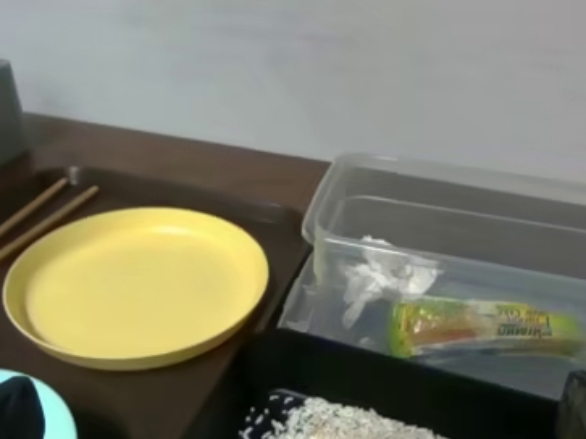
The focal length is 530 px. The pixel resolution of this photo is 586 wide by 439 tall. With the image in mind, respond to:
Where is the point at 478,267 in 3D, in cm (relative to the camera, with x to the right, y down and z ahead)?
(13.1, 3.4, 37.0)

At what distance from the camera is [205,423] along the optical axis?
0.26 metres

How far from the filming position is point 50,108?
0.72 metres

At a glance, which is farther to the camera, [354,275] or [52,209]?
[52,209]

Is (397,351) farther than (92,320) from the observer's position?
No

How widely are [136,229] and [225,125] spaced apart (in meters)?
0.25

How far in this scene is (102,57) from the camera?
0.66m

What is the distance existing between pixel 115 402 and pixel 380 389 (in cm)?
15.1

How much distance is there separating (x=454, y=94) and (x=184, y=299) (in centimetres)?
36.0

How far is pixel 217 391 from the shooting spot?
0.28 metres

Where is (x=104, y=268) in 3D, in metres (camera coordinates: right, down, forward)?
(-0.147, 0.038, 0.405)

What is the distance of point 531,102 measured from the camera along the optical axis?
53.6 cm

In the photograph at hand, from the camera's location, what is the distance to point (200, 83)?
637 mm

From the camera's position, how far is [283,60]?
59.5cm

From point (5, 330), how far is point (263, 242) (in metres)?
0.20

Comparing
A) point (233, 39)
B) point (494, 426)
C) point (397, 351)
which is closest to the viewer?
point (494, 426)

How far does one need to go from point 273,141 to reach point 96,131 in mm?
235

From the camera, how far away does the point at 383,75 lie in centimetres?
56.9

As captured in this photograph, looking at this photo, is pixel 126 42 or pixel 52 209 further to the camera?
pixel 126 42

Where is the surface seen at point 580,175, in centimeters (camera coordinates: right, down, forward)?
(30.2, -4.7, 55.2)

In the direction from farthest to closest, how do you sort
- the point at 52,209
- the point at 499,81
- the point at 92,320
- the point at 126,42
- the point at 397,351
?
1. the point at 126,42
2. the point at 499,81
3. the point at 52,209
4. the point at 92,320
5. the point at 397,351

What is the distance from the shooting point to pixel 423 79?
22.00 inches

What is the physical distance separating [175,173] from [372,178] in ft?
0.90
